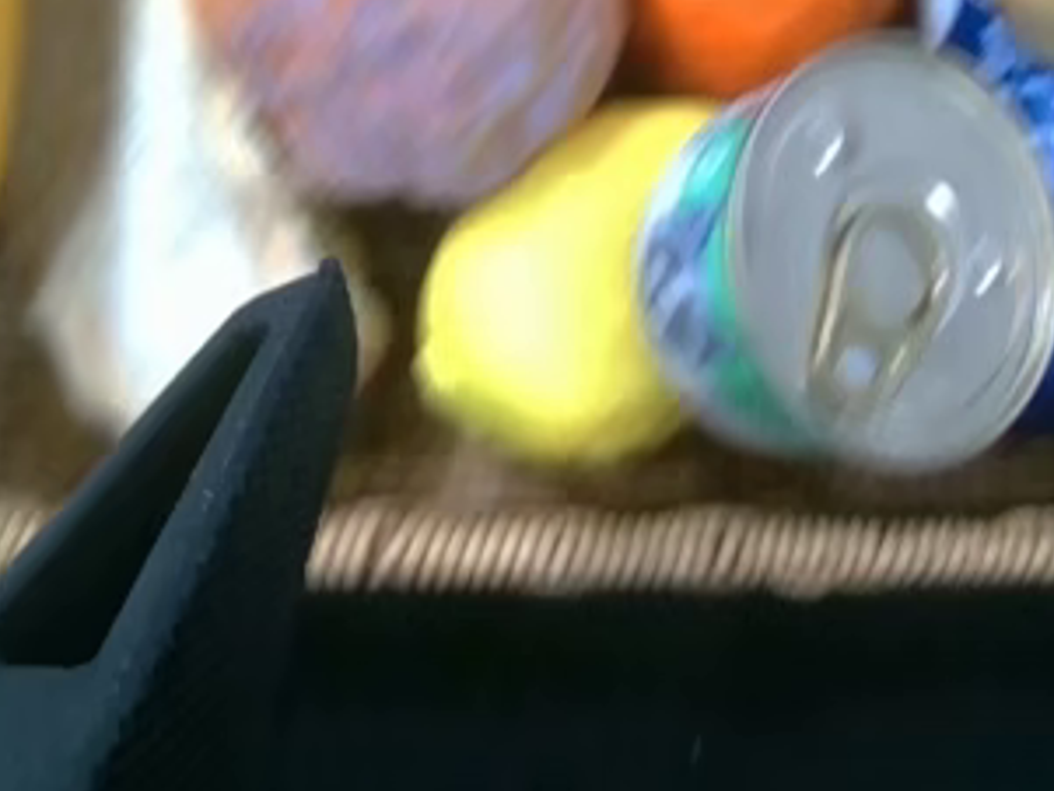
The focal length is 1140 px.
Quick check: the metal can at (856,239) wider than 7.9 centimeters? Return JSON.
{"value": false}
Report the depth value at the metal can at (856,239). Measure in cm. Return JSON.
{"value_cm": 16}
